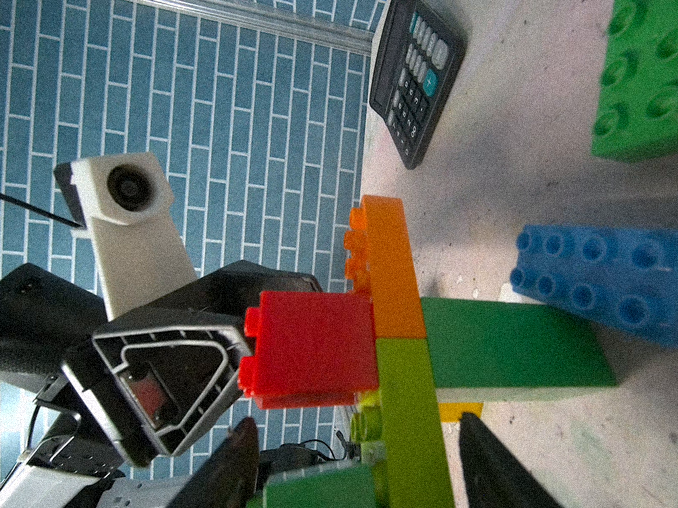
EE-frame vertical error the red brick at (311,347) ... up: 2.2 centimeters
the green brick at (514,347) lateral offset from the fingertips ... right: 6.0 centimeters
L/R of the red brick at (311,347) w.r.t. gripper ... left
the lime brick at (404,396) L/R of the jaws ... right
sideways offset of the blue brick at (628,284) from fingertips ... right: 8.8 centimeters
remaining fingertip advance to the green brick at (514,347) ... 2.2 centimeters
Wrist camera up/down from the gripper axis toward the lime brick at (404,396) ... up
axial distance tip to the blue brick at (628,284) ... 1.8 centimeters
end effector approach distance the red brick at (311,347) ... 1.0 centimeters
